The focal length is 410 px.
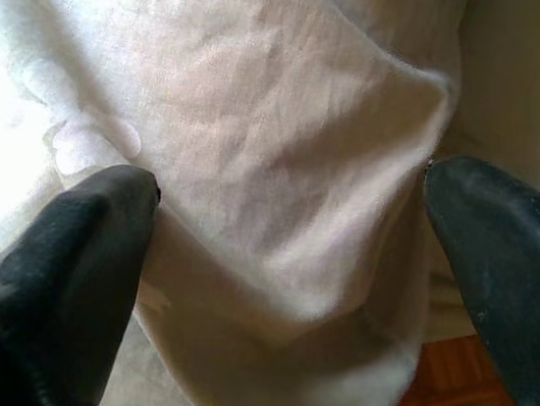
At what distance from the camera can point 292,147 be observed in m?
0.10

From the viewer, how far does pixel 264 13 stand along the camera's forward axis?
0.340 feet

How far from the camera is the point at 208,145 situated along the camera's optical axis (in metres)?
0.11

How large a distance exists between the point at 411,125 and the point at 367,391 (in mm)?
77

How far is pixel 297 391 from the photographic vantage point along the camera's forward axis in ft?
0.38

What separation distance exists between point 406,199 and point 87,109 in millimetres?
89

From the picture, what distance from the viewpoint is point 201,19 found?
0.354 ft

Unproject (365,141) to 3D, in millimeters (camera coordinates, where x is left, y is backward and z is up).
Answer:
(-25, -106, 16)

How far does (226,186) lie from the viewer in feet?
0.35

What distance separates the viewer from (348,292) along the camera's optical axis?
0.346ft

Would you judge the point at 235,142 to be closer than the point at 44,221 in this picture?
No

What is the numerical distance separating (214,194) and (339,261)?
37 mm

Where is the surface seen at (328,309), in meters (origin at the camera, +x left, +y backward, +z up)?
(-0.015, -0.106, -0.028)

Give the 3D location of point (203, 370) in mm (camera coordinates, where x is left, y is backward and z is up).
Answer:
(18, -107, -44)

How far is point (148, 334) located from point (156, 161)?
44mm

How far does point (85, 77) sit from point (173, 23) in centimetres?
2.9

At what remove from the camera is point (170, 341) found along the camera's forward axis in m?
0.10

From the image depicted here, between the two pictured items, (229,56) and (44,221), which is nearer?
(44,221)

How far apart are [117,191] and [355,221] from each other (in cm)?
5.6

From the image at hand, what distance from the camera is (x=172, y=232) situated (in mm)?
99

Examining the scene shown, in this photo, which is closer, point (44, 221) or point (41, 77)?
point (44, 221)
